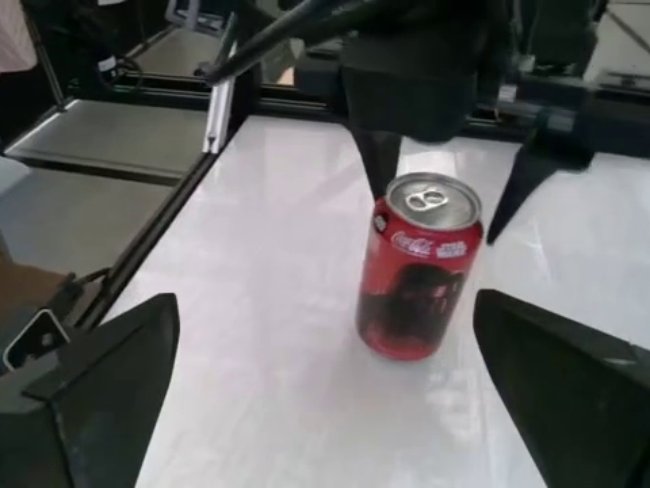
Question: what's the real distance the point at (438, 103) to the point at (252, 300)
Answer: 9.2 in

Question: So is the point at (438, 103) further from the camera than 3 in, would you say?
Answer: Yes

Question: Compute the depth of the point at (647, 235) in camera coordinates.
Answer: 17.2 in

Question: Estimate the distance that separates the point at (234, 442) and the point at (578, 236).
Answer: 14.2 in

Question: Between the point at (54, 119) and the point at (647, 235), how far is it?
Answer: 103.9 in

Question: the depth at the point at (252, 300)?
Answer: 13.9 in

